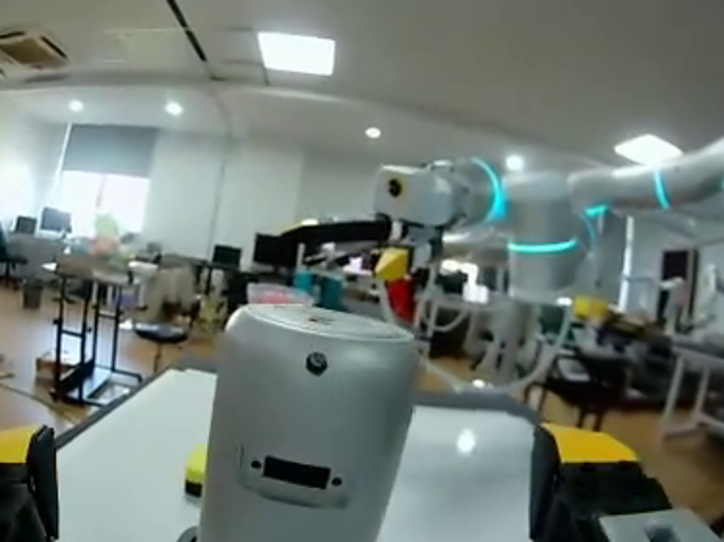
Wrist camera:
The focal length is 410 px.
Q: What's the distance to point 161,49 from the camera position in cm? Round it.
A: 291
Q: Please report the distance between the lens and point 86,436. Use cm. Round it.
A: 32
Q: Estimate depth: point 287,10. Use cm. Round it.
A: 238
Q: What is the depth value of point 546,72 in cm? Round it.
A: 270
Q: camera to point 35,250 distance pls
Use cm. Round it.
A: 405
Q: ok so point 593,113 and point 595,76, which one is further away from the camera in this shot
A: point 593,113
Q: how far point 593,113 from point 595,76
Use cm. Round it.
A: 67
